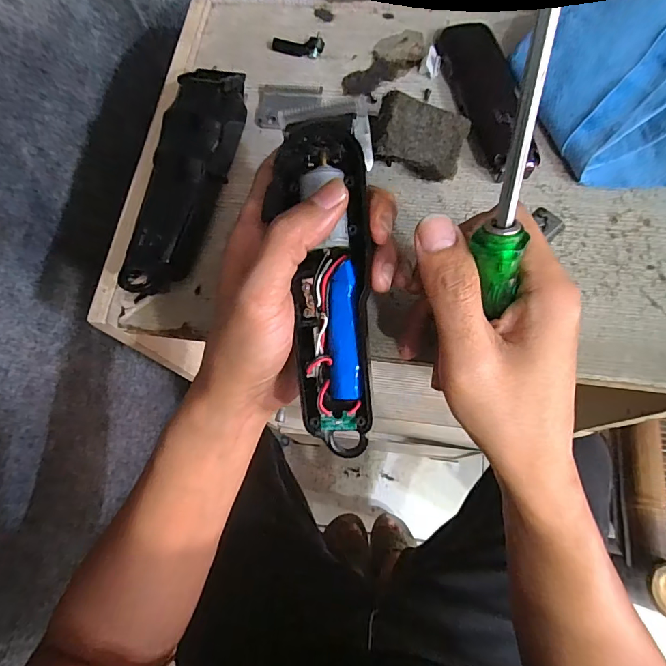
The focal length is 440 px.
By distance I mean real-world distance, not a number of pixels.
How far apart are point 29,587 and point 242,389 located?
0.396 metres

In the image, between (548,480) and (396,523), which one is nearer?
(548,480)

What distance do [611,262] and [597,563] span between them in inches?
7.02

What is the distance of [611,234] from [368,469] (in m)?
0.933

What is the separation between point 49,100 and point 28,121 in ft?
0.123

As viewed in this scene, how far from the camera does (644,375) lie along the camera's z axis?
10.11 inches

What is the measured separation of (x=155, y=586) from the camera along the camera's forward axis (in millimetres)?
294

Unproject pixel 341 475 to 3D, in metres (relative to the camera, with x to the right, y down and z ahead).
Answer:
(0.022, 0.364, 1.117)

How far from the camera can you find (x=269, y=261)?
0.642 feet

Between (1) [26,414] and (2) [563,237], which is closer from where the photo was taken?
(2) [563,237]

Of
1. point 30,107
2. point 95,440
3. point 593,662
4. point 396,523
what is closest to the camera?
point 593,662

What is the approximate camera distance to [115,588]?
28.5 centimetres

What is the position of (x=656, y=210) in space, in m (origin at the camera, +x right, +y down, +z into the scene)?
(0.212, -0.080, 0.286)

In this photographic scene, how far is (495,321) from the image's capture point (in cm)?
20.1

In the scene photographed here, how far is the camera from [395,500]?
1.071 meters

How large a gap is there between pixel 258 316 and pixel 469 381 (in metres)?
0.098

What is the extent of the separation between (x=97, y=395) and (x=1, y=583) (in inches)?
7.70

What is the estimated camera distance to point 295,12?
0.365 meters

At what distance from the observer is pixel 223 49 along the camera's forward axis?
0.357 metres

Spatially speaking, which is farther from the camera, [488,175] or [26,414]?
[26,414]

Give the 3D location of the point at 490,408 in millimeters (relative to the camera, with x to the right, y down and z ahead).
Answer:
(70, 34, 196)

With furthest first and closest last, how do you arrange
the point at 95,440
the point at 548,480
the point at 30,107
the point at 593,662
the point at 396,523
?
the point at 396,523, the point at 95,440, the point at 30,107, the point at 593,662, the point at 548,480

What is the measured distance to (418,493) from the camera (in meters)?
1.057
